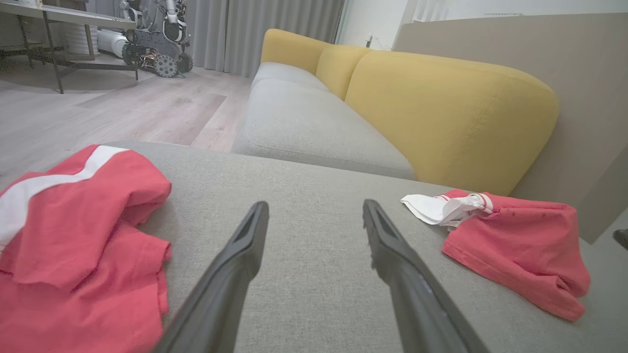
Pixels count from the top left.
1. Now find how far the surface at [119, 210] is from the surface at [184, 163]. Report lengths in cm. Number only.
19.8
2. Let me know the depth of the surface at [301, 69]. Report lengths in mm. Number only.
2520
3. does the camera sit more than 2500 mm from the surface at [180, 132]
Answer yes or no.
No.
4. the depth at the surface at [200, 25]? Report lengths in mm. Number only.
2981
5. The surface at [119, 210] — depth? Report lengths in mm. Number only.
200
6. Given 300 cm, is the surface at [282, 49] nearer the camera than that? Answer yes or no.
Yes.
